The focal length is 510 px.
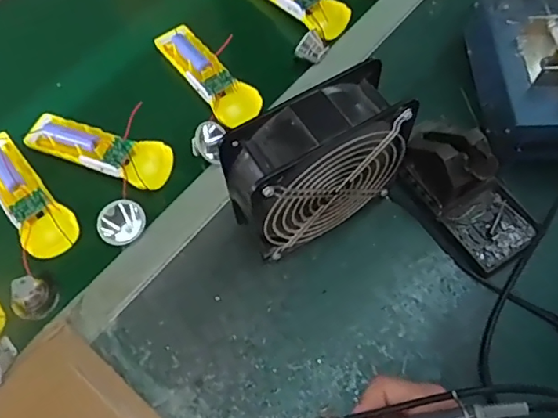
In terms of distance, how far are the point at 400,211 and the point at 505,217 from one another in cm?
9.2

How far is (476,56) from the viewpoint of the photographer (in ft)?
1.702

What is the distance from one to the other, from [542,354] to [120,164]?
41.7 cm

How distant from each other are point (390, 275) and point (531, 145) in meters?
0.170

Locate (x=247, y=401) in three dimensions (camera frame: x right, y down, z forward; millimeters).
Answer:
(-26, 156, 414)

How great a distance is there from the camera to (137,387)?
1.382 ft

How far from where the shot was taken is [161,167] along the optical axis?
0.518 metres

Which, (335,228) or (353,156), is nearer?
(353,156)

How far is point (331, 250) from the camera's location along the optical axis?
0.470 m

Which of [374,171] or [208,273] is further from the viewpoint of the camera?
[208,273]

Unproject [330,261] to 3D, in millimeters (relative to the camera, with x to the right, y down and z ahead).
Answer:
(47, 48, 465)

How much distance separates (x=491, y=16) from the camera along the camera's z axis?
481mm

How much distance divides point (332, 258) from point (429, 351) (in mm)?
113

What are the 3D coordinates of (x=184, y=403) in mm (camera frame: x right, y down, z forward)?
(-77, 158, 414)

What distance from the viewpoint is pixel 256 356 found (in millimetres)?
431

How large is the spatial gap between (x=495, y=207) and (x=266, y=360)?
9.76 inches

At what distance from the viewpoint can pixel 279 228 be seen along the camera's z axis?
414 millimetres

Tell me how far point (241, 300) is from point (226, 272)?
31mm

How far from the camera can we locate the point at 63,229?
47.7 cm

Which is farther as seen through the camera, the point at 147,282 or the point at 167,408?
the point at 147,282

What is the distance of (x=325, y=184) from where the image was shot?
399 mm
